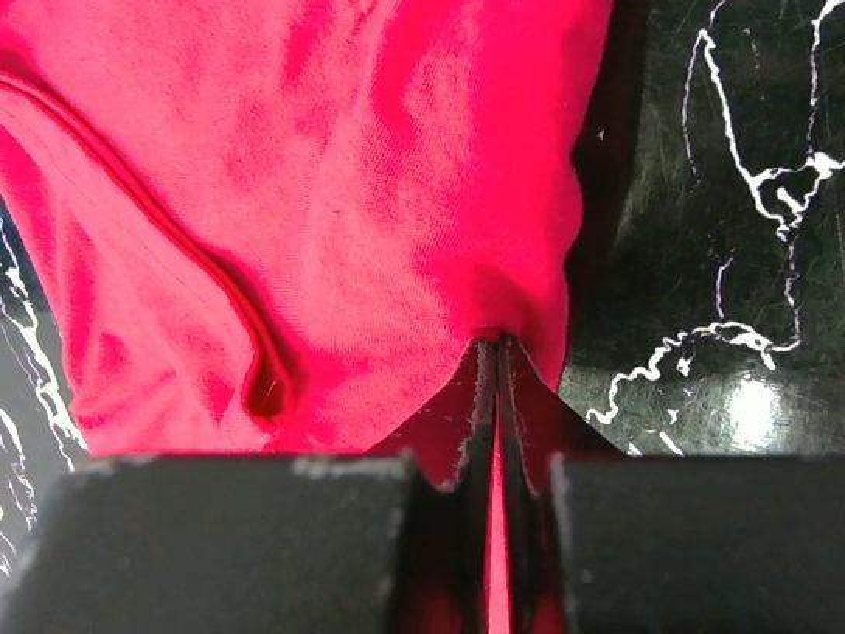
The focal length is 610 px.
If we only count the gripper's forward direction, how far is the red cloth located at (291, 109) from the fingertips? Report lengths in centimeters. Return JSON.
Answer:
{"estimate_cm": 4.4}
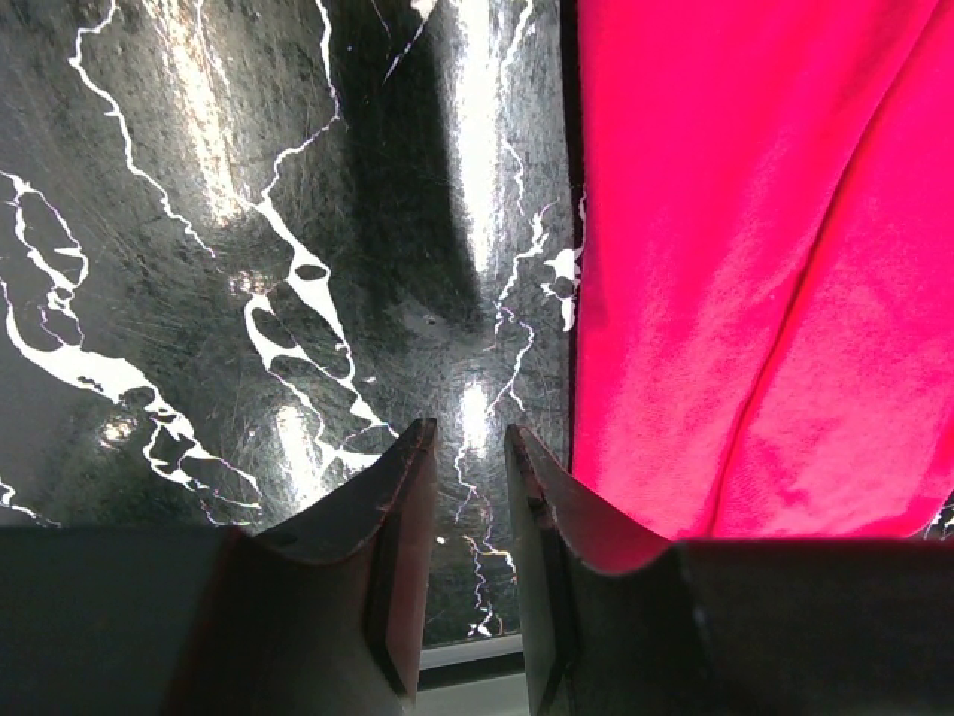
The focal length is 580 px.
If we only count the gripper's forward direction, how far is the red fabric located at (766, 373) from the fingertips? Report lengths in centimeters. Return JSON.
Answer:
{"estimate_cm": 3.5}
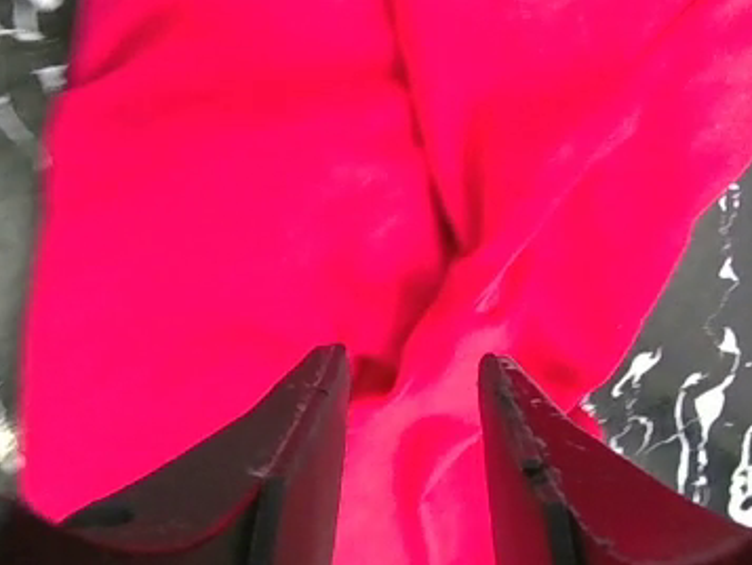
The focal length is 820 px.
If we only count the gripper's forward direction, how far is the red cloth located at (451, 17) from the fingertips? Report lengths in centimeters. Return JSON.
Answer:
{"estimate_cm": 10.0}
